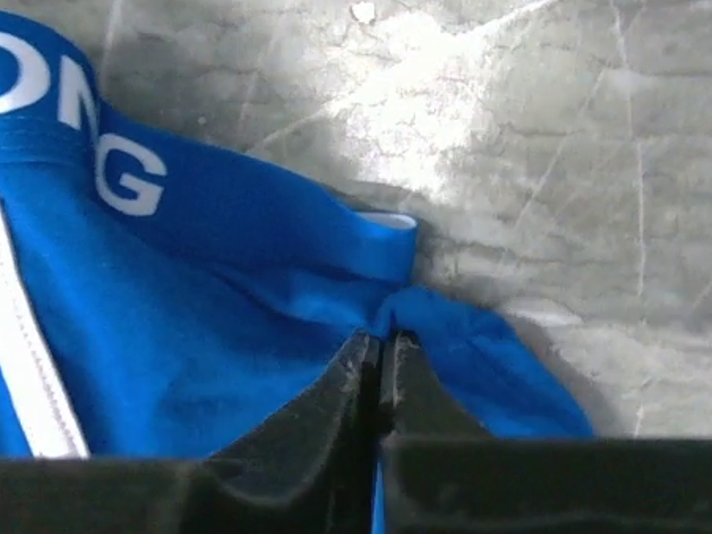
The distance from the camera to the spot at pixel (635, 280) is 0.141 metres.
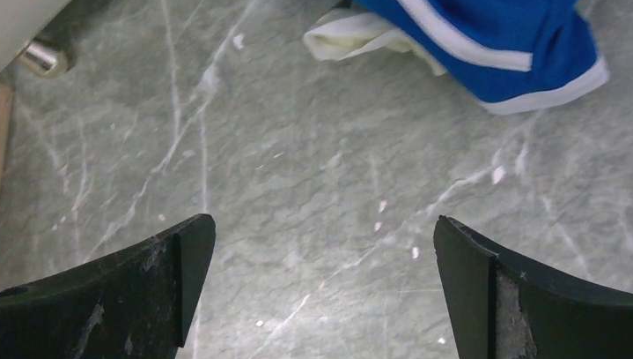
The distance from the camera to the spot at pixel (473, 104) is 0.239 metres.
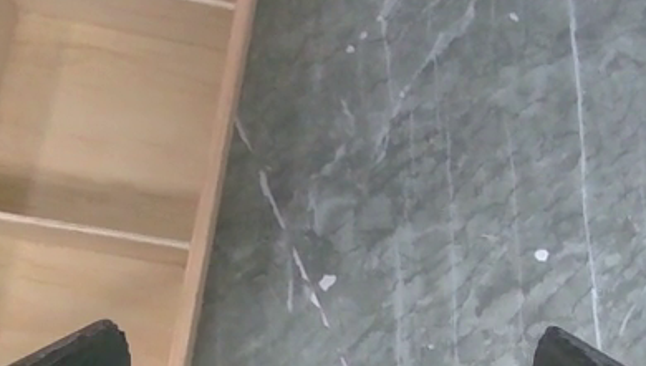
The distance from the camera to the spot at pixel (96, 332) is 0.135 metres.
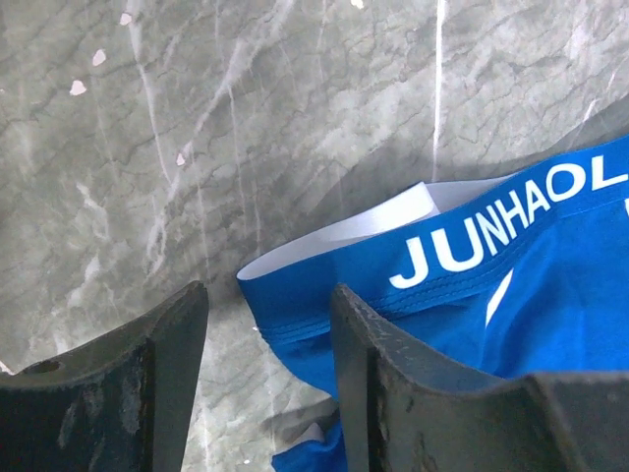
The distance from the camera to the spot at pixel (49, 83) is 0.115 metres.
